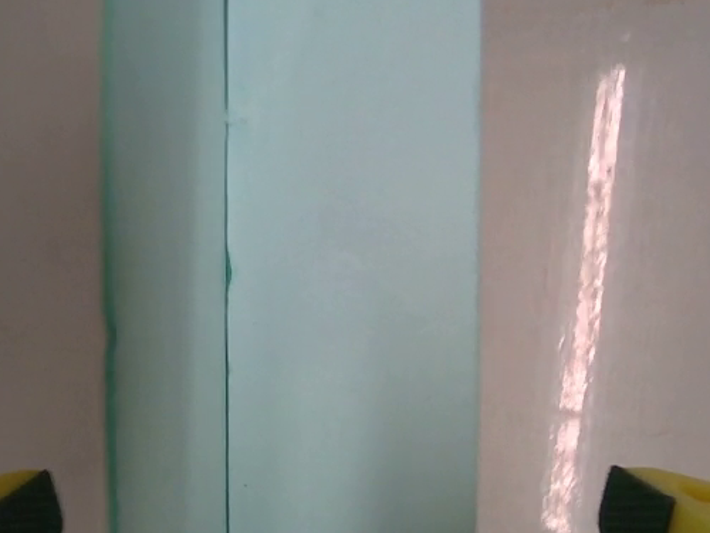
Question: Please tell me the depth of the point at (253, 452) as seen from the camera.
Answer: 7.2 in

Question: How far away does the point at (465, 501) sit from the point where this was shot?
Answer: 7.4 in

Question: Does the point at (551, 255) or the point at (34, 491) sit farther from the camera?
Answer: The point at (551, 255)

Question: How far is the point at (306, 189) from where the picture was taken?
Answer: 7.3 in

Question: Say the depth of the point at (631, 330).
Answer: 7.7 in

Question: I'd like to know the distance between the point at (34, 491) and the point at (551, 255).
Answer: 6.5 in

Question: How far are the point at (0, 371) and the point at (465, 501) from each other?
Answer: 6.4 in

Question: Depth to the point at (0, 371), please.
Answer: 7.0 in

